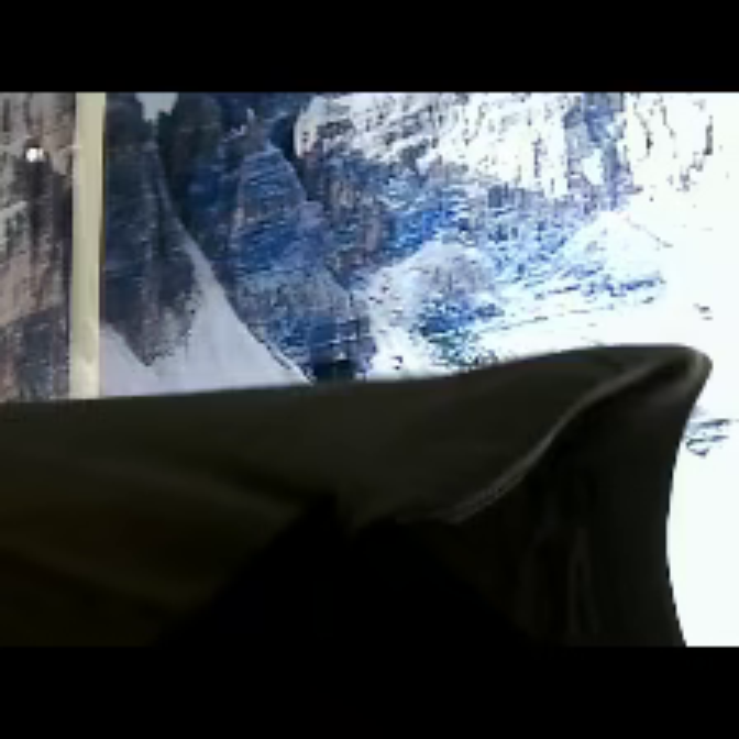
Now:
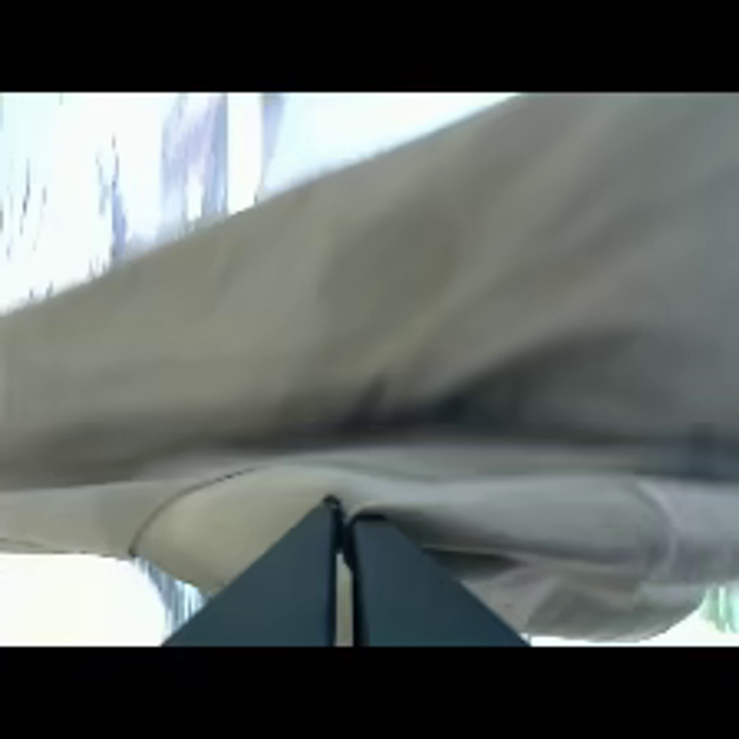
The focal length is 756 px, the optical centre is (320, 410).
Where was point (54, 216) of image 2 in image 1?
out of view
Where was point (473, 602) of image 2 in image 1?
on the gripper
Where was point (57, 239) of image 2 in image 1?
out of view
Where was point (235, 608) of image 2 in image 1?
on the gripper
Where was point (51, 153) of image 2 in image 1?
out of view
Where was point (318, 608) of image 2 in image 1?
on the gripper
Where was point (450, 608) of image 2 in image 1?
on the gripper
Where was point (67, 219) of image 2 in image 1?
out of view
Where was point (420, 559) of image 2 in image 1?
on the gripper
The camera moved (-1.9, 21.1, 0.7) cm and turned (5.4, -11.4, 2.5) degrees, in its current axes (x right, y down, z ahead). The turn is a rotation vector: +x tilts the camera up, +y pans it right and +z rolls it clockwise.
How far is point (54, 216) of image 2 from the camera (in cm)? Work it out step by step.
Match in image 1: out of view, so can't triangulate
Estimated depth ≈ 68.4 cm
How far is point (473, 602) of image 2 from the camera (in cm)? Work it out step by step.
Match in image 1: it moves with the camera, so can't triangulate
Estimated depth ≈ 11.4 cm
